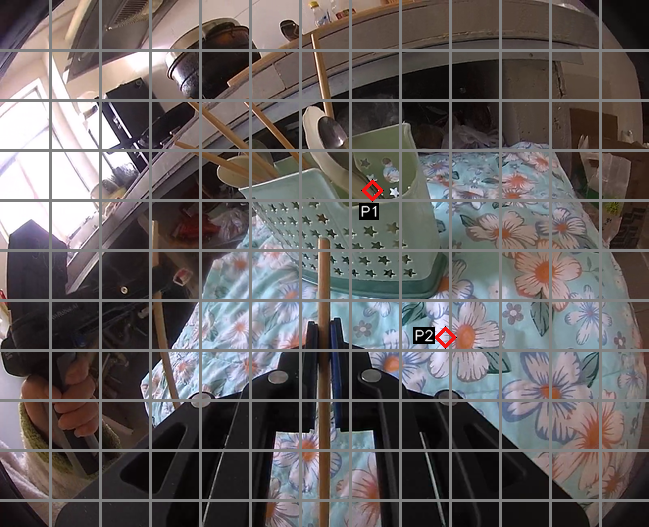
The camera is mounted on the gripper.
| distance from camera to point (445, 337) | 17.6 cm |
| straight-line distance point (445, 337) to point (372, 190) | 13.5 cm |
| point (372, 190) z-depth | 20.0 cm |
